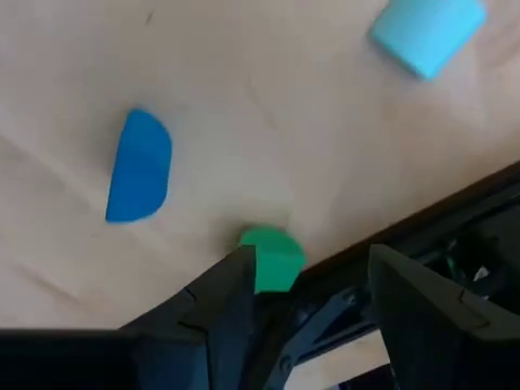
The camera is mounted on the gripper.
(1) Moving the small light-blue block at (423, 28) only sideways to close the gap with the green block at (281, 258), does it go left or right?
Solution: left
(2) From the camera's view, which side of the small light-blue block at (423, 28), left or right, is farther from the gripper?
Solution: right
(3) If the green block at (281, 258) and the small light-blue block at (423, 28) were lined up directly in front of the lens without changing how far each is from it, which would be at least partly hidden, the green block at (281, 258) or the small light-blue block at (423, 28)?
Solution: the green block
(4) First claim: the small light-blue block at (423, 28) is closer to the camera than the green block at (281, 258). Second claim: the green block at (281, 258) is closer to the camera than the small light-blue block at (423, 28). Which should be rejected, the second claim or the first claim?
Solution: the second claim
